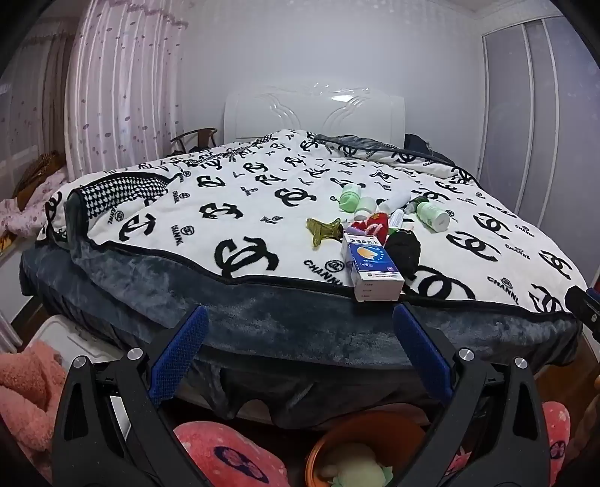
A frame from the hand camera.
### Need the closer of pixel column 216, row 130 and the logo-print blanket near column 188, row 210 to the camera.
The logo-print blanket near column 188, row 210.

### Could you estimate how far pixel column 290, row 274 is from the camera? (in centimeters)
29.8 cm.

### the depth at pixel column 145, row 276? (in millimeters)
282 mm.

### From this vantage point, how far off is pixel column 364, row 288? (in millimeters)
238 mm.

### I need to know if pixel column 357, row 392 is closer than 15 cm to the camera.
No.

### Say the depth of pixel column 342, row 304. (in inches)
10.1 in.

